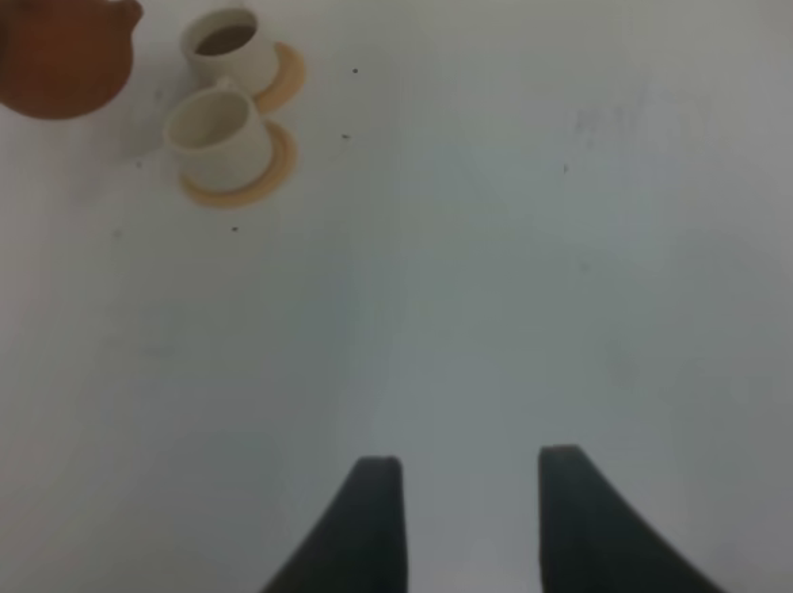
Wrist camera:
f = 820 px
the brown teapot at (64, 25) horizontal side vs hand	left
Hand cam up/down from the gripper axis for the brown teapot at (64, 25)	up
